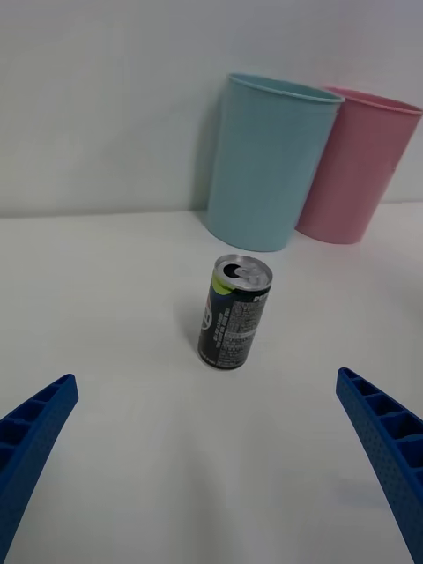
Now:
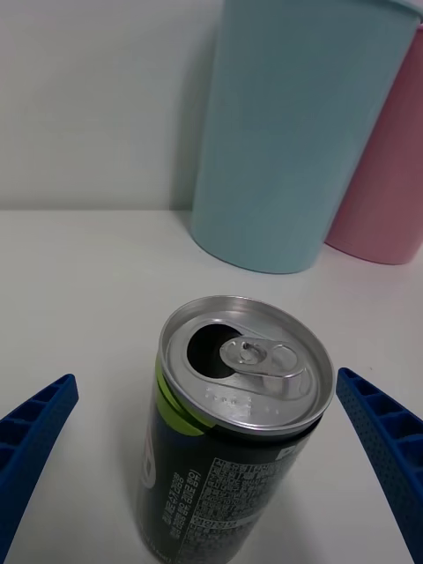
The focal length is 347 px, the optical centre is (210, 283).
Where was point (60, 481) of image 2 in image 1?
[162, 341]
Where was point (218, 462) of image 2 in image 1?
[235, 302]
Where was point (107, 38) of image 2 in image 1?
[153, 107]
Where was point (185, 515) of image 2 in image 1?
[222, 332]
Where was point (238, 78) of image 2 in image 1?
[235, 136]
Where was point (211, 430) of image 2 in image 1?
[233, 290]
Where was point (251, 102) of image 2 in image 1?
[244, 149]
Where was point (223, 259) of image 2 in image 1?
[228, 243]
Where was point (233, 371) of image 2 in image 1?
[239, 276]
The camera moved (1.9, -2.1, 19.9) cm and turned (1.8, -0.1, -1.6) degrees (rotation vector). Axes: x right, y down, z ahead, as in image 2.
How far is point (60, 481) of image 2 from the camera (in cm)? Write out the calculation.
Match in image 1: (162, 341)
Lens distortion: small
With the camera's turn undone = (162, 341) rotated by (-1.8, 0.1, 1.6) degrees = (161, 351)
Disparity in y = 351 - 481 = -130 px
Pixels from centre = 351 - 283 = 68 px
Depth = (focal length * move down - pixels from centre * move ahead) / disparity = (347 * (-2.1) - 68 * 19.9) / (-130) = (-728.7 - 1353.2) / (-130) = -2081.9 / (-130) = 16.0 cm
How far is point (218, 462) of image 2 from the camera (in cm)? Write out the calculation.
Match in image 1: (235, 302)
Lens distortion: small
With the camera's turn undone = (235, 302) rotated by (-1.8, 0.1, 1.6) degrees = (235, 314)
Disparity in y = 314 - 462 = -148 px
Pixels from centre = 314 - 283 = 31 px
Depth = (focal length * move down - pixels from centre * move ahead) / disparity = (347 * (-2.1) - 31 * 19.9) / (-148) = (-728.7 - 616.9) / (-148) = -1345.6 / (-148) = 9.1 cm
